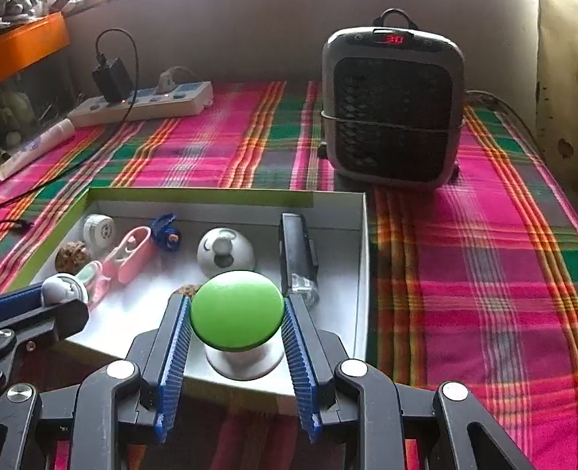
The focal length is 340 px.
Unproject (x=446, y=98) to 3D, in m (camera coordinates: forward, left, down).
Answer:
(0.223, -0.121, -0.098)

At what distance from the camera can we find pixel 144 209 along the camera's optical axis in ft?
0.92

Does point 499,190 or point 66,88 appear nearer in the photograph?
point 499,190

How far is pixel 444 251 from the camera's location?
242 mm

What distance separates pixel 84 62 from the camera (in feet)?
1.81

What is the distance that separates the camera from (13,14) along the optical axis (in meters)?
0.34

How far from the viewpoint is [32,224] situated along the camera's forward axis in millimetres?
296

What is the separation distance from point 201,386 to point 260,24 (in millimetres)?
553

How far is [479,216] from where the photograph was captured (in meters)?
0.27

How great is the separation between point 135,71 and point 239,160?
1.319 ft

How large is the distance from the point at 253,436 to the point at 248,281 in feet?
0.32

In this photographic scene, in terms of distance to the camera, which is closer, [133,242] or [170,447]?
[170,447]

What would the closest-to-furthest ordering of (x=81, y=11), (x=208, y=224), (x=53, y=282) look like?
(x=53, y=282)
(x=208, y=224)
(x=81, y=11)

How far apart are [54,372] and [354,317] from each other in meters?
0.20

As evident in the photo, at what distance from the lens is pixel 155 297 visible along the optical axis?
224mm

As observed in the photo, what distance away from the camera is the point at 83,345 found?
0.15 m

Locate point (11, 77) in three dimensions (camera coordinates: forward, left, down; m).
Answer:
(0.412, 0.483, -0.281)

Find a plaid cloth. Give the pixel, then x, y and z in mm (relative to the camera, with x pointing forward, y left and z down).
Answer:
(486, 267), at (227, -150, 26)
